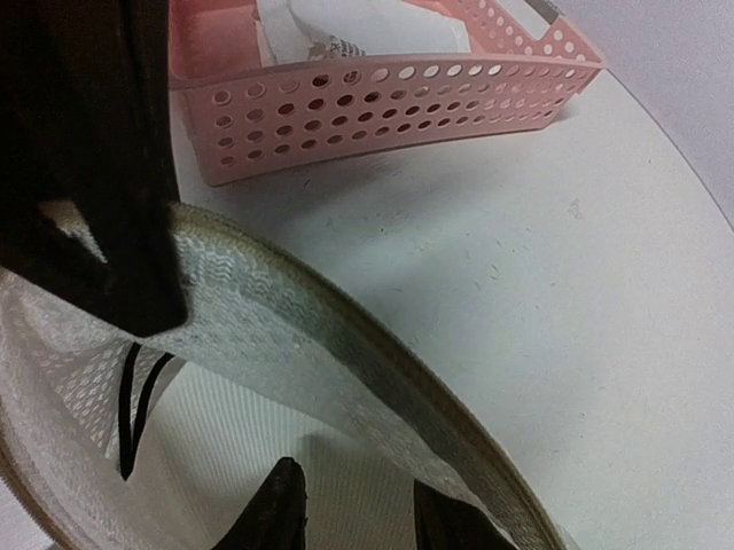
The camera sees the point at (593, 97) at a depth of 34.1 centimeters.
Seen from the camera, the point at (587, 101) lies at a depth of 33.4 centimeters.
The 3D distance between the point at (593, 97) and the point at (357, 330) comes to 42.1 centimeters.
